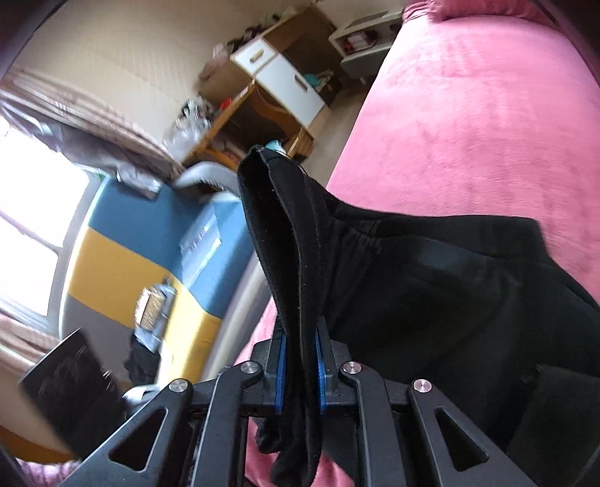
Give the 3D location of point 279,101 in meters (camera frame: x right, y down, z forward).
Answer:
(-0.104, -0.871, 1.045)

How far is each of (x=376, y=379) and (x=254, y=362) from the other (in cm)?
4.5

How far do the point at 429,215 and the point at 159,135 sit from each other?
146.8 centimetres

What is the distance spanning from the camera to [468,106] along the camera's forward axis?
0.197m

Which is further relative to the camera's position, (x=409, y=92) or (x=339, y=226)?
(x=409, y=92)

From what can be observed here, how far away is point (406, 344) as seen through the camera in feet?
0.499

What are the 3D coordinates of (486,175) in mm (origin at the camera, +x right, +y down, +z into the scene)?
(191, -87, 165)

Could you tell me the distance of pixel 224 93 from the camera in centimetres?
107.3

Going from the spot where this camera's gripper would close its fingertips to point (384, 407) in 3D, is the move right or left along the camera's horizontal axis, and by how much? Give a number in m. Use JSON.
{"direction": "right", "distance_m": 0.025}

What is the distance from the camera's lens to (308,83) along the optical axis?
44.20 inches

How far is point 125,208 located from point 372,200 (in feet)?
3.661

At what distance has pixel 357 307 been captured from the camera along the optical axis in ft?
0.603

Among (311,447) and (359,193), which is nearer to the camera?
(311,447)

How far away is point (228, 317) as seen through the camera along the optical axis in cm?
66.2

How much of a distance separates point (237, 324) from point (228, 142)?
0.979 metres

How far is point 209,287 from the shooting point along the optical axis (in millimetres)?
674

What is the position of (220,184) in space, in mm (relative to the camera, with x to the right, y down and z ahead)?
(-258, -252, 704)

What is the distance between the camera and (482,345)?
0.381 feet

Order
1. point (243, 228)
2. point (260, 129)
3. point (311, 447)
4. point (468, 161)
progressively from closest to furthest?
point (311, 447) < point (468, 161) < point (243, 228) < point (260, 129)

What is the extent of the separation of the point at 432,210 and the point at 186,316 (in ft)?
2.523

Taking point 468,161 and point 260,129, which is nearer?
point 468,161

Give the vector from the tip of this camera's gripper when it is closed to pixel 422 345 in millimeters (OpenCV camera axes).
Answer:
(90, 26, 15)

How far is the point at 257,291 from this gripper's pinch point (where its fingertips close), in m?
0.595

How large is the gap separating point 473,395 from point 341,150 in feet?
3.820

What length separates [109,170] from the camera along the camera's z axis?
0.764m

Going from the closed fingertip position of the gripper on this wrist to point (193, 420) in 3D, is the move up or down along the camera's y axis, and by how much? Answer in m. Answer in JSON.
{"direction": "down", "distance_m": 0.018}

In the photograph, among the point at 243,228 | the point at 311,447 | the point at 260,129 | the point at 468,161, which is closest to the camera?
the point at 311,447
